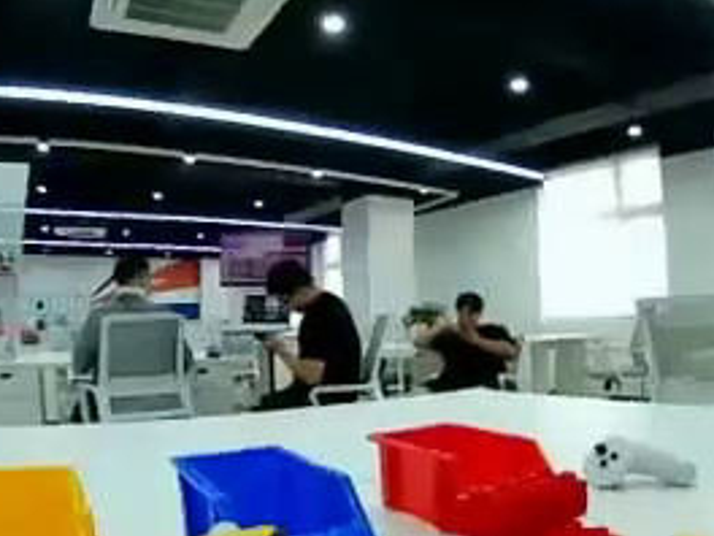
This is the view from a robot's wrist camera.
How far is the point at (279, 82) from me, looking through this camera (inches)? ~159.1in
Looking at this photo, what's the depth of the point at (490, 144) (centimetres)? ~534.9cm
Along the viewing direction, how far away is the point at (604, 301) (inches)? ~206.0in
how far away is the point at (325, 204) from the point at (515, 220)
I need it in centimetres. ~218.9cm
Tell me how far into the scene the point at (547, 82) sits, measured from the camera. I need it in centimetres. ~408.8cm
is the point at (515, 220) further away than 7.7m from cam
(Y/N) N
